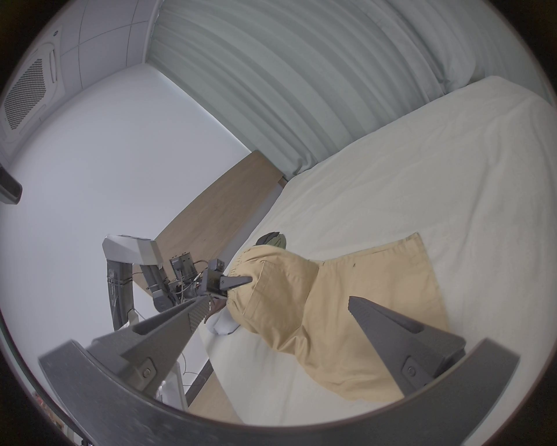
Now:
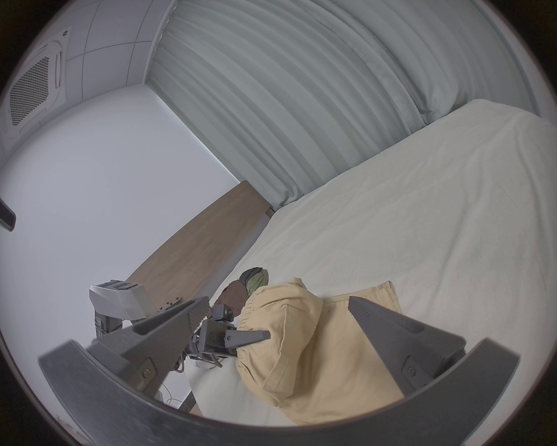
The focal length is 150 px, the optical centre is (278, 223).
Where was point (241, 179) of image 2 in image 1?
[253, 148]
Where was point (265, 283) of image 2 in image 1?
[283, 245]
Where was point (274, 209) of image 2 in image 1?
[287, 178]
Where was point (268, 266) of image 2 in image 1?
[285, 231]
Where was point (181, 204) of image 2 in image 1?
[193, 176]
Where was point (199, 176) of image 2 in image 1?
[209, 148]
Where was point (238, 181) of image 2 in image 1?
[249, 151]
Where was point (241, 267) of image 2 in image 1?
[257, 234]
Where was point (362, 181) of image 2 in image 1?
[380, 145]
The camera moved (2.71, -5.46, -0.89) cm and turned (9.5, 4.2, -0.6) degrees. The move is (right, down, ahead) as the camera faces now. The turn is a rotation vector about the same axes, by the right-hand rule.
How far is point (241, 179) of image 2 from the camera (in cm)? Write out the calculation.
In image 1: (253, 148)
Lens distortion: small
Without the rotation = (253, 148) rotated by (-9.5, -4.2, 0.6) degrees = (244, 176)
Disparity in x = 244 - 241 = 3 px, too small to triangulate
Estimated depth ≈ 150.3 cm
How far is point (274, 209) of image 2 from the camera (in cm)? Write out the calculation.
In image 1: (287, 178)
Lens distortion: small
Without the rotation = (287, 178) rotated by (-9.5, -4.2, 0.6) degrees = (276, 204)
Disparity in y = 204 - 209 = -5 px, too small to triangulate
Estimated depth ≈ 155.5 cm
